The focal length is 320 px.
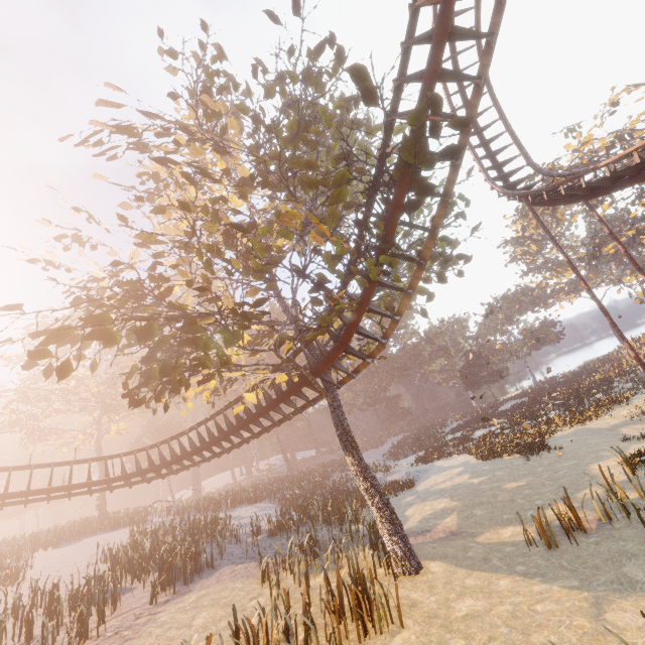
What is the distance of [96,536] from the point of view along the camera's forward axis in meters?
27.3

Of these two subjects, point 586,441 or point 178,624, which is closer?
point 178,624

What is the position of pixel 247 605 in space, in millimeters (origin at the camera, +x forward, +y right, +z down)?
(9812, -2284, 8601)

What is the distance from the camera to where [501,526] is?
39.7 ft

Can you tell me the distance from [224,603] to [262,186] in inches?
502

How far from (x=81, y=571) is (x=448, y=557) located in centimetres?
1926

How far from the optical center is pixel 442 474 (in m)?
22.5

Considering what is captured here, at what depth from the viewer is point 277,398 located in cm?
1363

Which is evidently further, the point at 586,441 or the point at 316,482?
the point at 316,482

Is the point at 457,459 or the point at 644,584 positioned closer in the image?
the point at 644,584

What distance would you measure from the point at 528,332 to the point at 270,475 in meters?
59.9

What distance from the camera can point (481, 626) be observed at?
22.9 ft

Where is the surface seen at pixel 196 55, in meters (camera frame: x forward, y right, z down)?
(15.08, -5.91, -12.46)

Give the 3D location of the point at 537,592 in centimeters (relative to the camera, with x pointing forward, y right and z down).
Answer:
(780, 520, 652)

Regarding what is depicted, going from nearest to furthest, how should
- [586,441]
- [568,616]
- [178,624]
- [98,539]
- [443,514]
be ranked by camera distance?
1. [568,616]
2. [178,624]
3. [443,514]
4. [586,441]
5. [98,539]

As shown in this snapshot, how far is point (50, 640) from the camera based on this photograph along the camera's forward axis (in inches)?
377

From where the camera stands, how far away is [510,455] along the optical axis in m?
20.4

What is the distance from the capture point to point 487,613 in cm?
738

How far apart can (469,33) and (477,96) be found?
131 centimetres

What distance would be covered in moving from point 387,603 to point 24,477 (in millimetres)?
63958

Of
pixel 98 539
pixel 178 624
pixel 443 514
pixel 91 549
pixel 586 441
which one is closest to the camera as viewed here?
pixel 178 624

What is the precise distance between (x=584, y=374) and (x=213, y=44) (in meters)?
55.7

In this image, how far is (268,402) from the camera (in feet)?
46.7
